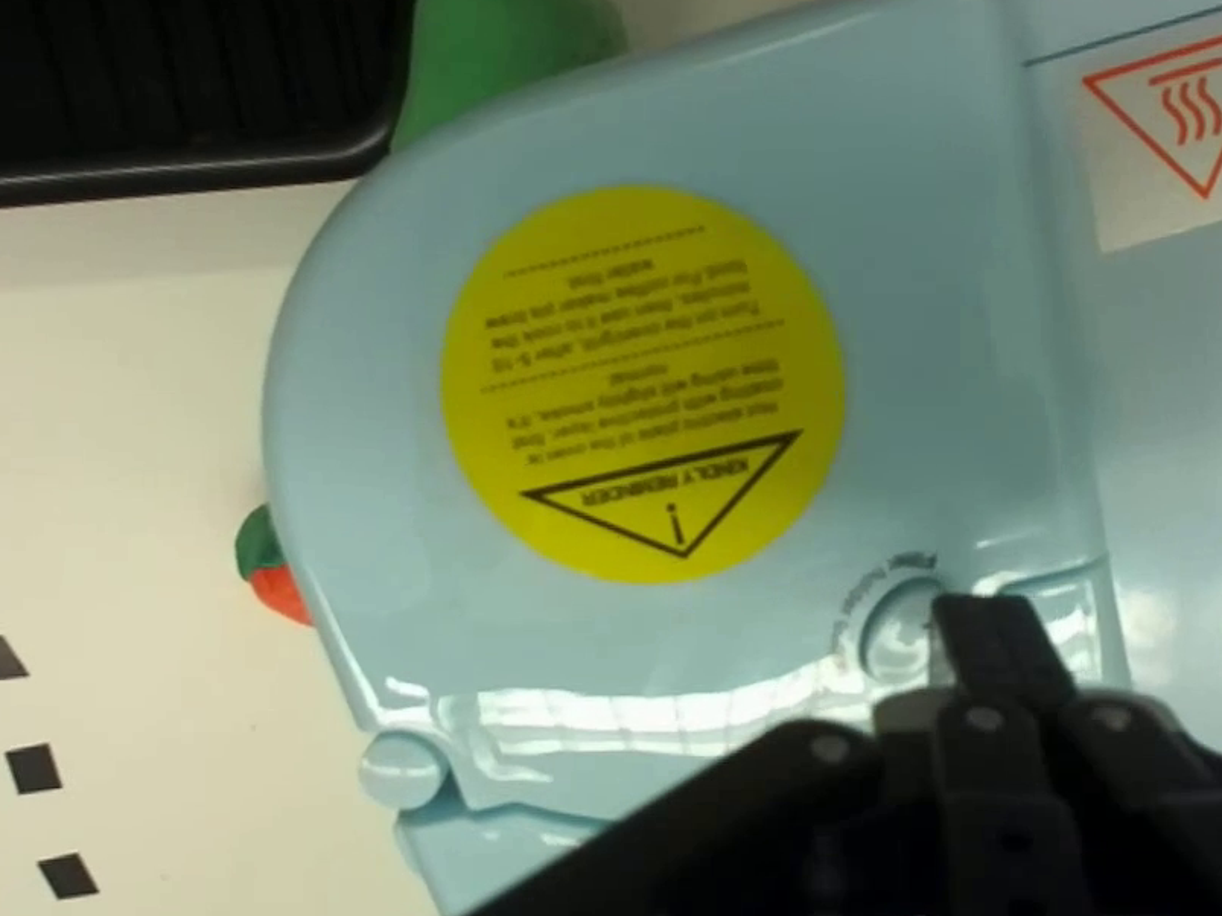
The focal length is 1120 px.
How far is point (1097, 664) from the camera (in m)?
0.199
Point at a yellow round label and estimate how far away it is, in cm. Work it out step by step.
Location: (646, 379)
Endpoints: (440, 384), (845, 384)
Apparent size = 845 - 440 = 405 px
Physical size: about 6.5 cm
Depth = focal length * physical size / apparent size = 1120 * 6.5 / 405 = 18.0 cm
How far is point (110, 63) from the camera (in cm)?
33.6
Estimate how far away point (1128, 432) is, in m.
0.188
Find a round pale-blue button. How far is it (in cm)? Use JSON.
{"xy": [898, 636], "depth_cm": 19.4}
